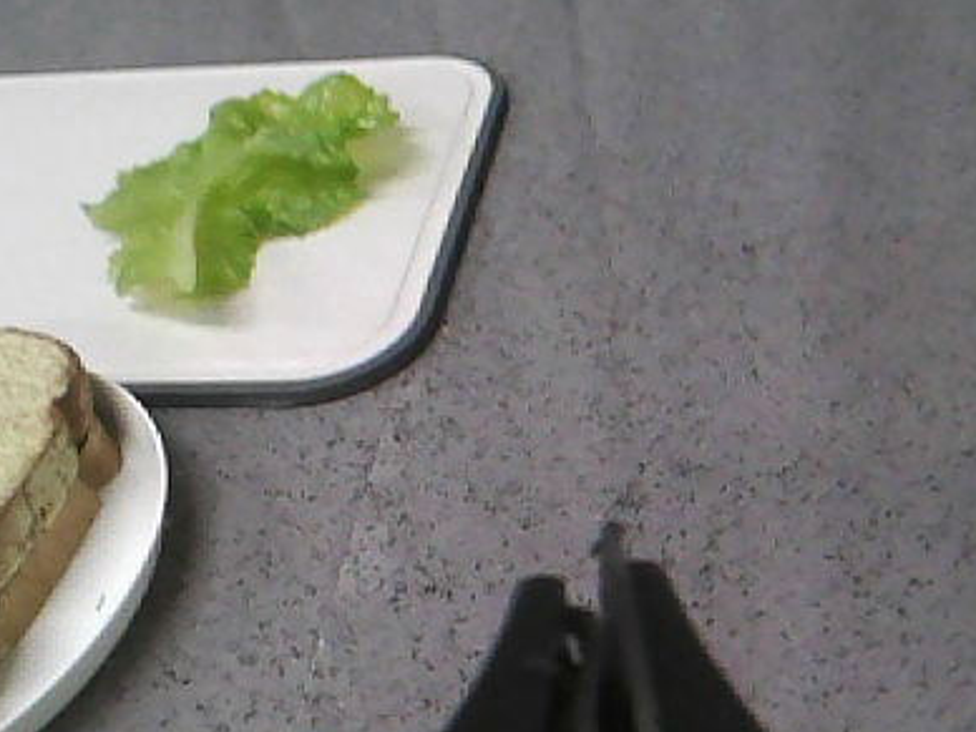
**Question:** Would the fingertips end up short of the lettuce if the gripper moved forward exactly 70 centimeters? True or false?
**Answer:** false

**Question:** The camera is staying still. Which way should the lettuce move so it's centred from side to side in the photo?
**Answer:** right

